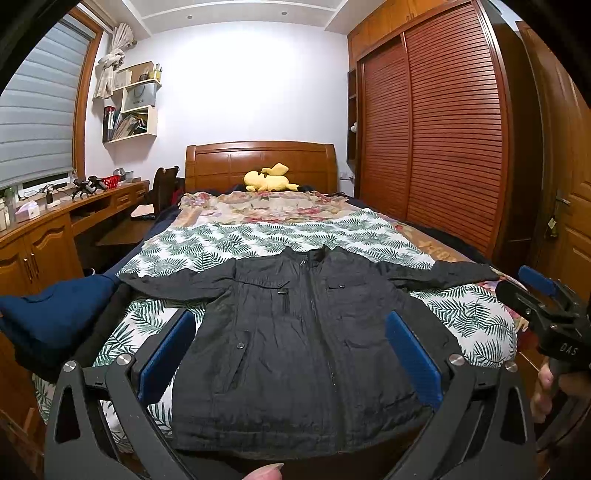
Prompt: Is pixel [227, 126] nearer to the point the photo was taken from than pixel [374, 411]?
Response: nope

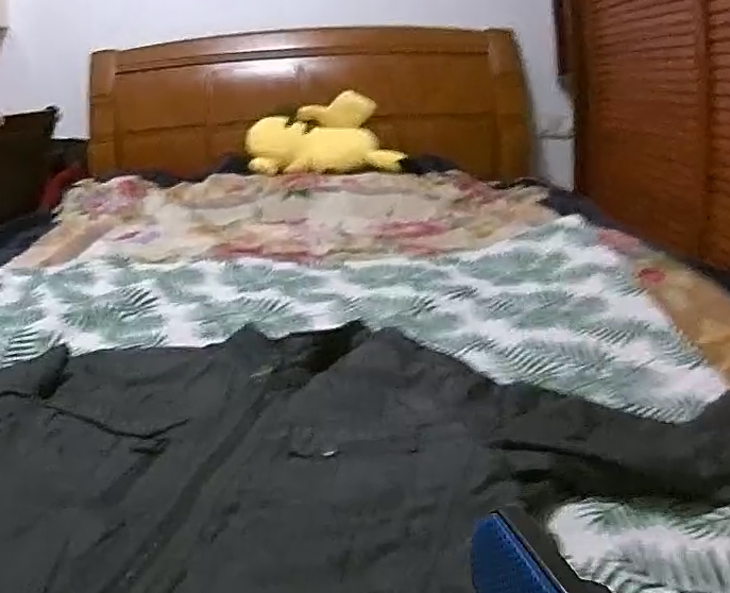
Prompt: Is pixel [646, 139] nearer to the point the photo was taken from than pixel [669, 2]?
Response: nope

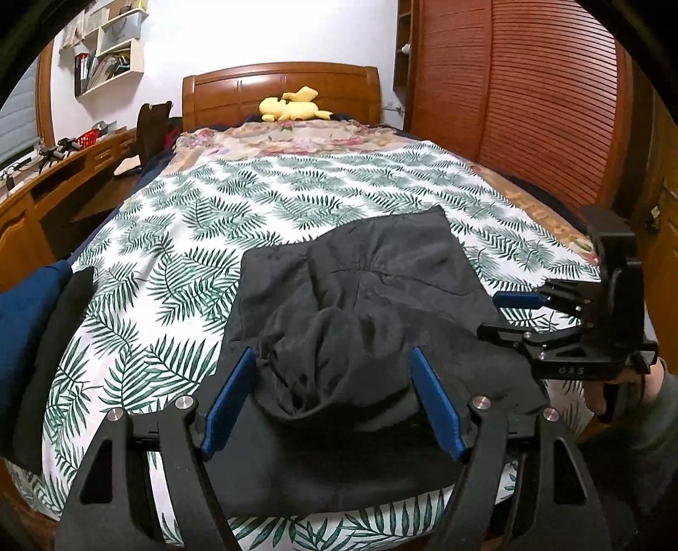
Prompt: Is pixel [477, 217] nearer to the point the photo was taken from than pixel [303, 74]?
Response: yep

